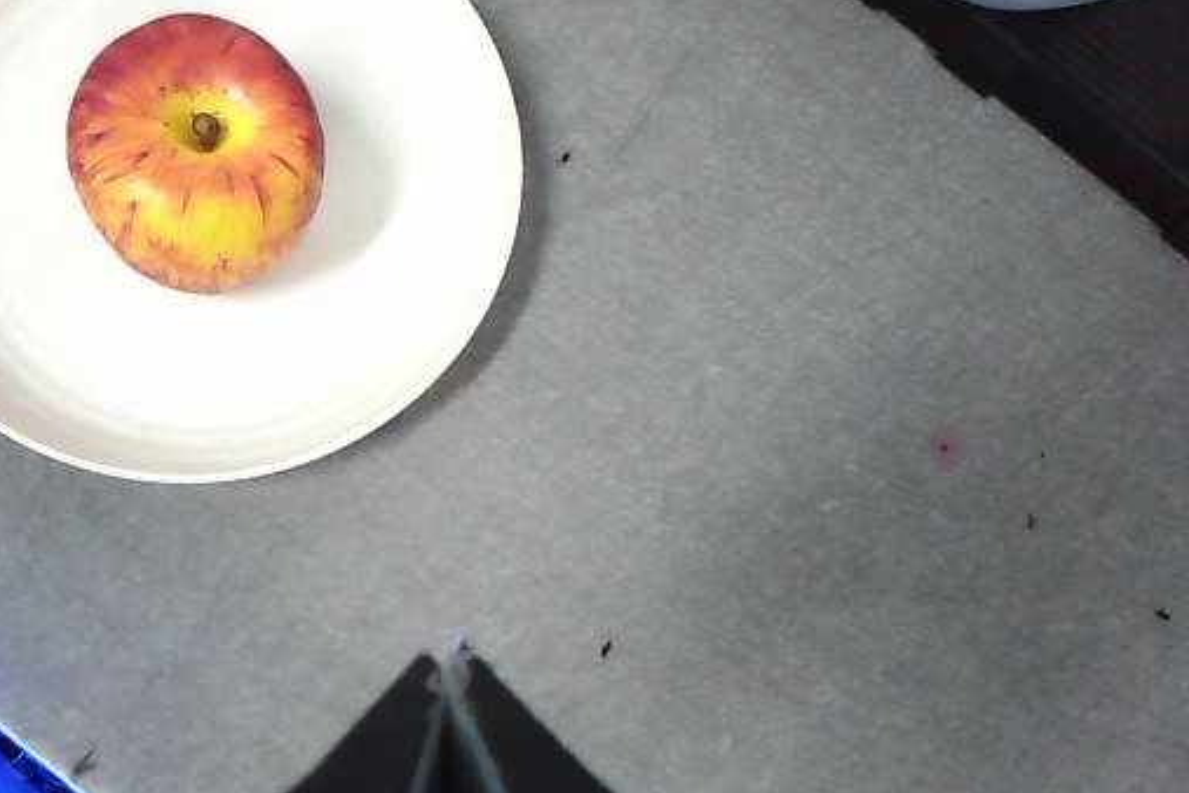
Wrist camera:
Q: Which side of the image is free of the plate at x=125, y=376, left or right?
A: right
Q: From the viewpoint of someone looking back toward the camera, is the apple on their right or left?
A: right
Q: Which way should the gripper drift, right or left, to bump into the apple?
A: left
